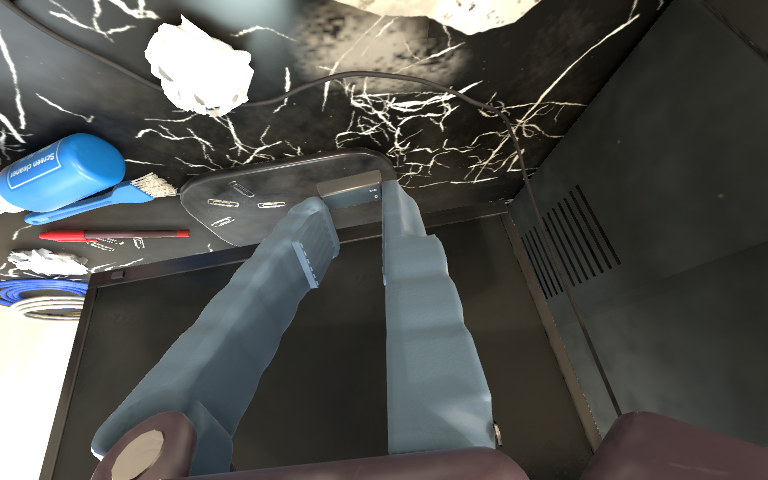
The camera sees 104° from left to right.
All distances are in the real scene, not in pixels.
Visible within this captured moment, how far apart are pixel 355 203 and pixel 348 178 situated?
0.055ft

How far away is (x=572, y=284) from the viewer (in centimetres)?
33.9

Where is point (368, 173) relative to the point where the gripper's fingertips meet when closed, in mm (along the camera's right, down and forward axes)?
(-10, -17, -21)

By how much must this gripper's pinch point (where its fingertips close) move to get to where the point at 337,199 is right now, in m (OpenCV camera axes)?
(-0.028, -0.003, -0.017)

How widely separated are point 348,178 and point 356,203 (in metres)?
0.017

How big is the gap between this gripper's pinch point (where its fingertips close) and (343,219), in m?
0.207

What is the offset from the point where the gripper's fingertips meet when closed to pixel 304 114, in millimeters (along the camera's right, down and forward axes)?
(-67, -84, 58)

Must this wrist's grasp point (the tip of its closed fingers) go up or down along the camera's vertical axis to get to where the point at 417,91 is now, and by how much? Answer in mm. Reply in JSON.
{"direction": "up", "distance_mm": 102}

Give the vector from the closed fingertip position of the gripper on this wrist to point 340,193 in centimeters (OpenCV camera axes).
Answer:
(-2.6, -0.6, -2.1)

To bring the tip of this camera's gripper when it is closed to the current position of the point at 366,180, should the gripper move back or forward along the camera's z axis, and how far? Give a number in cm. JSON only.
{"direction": "back", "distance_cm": 2.2}

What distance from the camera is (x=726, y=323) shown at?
20.1 cm

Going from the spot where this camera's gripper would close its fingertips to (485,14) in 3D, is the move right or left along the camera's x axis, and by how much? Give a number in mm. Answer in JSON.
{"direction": "right", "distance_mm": 67}

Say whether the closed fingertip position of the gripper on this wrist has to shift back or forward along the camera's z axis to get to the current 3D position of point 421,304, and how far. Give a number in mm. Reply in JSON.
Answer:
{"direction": "back", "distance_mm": 106}

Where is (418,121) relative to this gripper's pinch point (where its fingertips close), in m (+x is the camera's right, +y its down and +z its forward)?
(0.030, -0.089, 0.086)

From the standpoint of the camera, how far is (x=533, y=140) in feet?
1.091

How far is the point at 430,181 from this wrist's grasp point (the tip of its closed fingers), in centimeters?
19.2

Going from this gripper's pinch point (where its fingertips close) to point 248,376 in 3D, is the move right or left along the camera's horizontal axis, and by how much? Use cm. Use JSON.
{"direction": "left", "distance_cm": 5.1}

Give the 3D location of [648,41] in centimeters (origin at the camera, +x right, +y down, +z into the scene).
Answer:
(20.1, -15.1, 22.9)

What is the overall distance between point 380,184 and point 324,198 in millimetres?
33

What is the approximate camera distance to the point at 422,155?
323 mm
